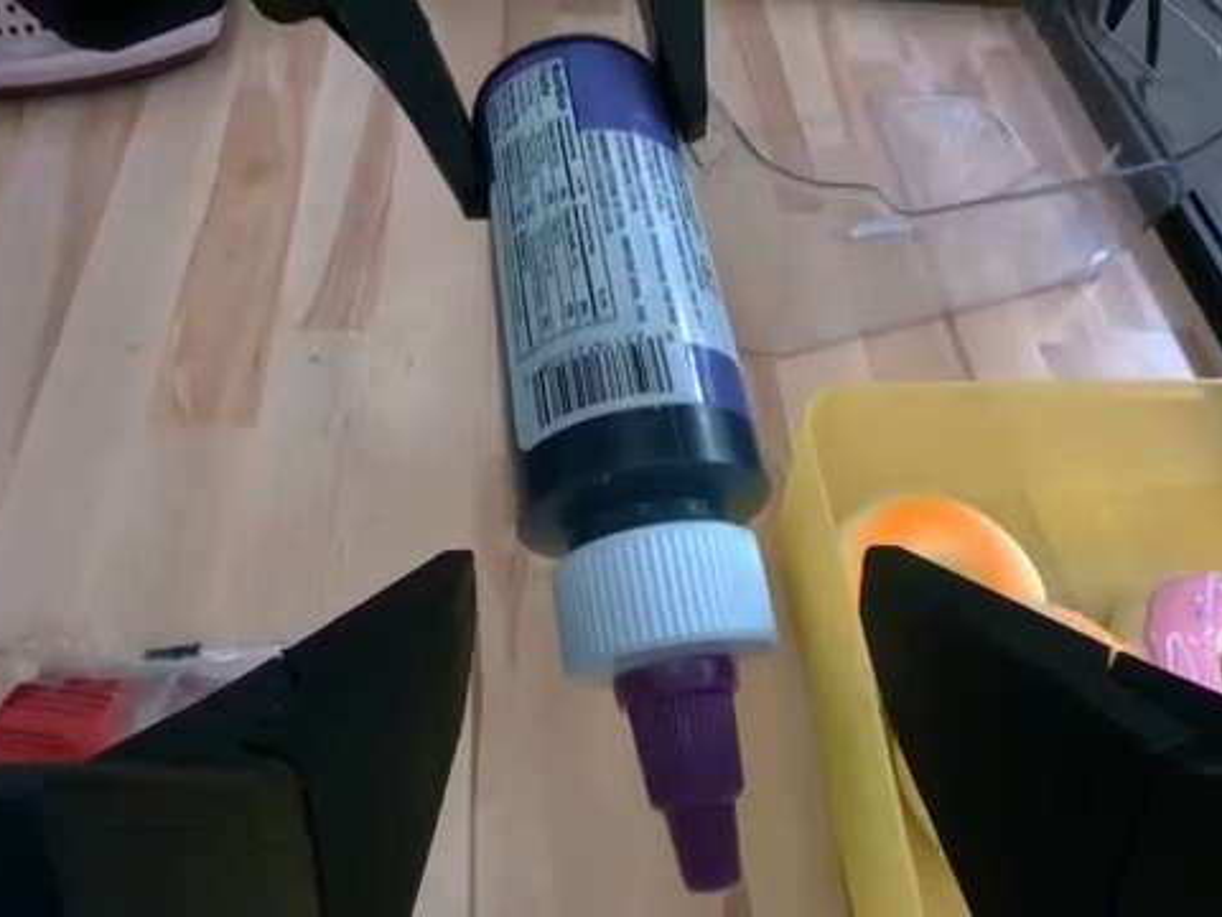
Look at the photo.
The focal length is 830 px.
1. Identify the purple-labelled bottle and give its position relative to the camera as x, y, z in inches, using the axes x right, y down, z forward.
[0.1, -0.1, 3.9]
2. how far is the purple nozzle from the camera along each axis (x right, y down, z forward)? give three numbers in inches.
[0.3, 1.1, 3.7]
